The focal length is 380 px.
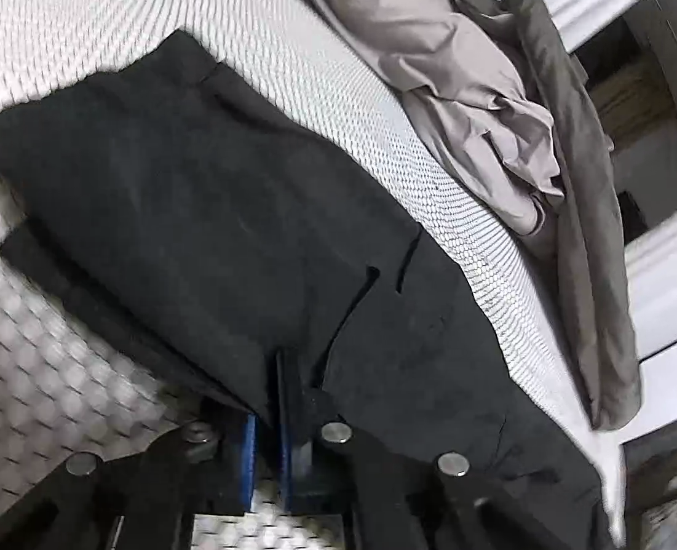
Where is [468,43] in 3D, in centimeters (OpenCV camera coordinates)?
(24.7, -39.6, 55.6)

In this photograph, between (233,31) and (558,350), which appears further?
(558,350)

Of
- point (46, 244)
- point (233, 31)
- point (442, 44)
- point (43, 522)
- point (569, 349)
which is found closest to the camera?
point (43, 522)

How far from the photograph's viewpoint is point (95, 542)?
43 millimetres

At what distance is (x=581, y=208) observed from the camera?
2.057 feet

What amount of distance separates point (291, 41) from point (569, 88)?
64.1 centimetres

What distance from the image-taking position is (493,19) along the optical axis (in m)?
0.752

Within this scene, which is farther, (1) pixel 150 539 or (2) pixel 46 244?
(2) pixel 46 244

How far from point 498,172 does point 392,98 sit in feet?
0.743

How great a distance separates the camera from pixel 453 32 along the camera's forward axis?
54.2 cm

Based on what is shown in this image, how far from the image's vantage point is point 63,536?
40mm

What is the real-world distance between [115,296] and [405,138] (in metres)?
0.472

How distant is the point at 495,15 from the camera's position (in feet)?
2.539

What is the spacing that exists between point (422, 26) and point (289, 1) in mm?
218

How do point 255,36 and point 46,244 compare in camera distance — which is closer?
point 46,244

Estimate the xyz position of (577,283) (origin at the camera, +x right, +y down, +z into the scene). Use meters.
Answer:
(0.498, 0.019, 0.677)

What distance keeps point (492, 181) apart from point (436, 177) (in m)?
0.168

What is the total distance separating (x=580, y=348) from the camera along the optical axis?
71.1 centimetres

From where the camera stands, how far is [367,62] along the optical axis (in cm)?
56.0

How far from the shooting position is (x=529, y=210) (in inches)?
26.56

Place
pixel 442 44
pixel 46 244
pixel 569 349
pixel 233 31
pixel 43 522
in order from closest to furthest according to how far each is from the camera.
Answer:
pixel 43 522
pixel 46 244
pixel 233 31
pixel 442 44
pixel 569 349

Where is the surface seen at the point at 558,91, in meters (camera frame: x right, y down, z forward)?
(0.488, -0.374, 0.648)

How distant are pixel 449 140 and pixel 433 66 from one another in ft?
0.410
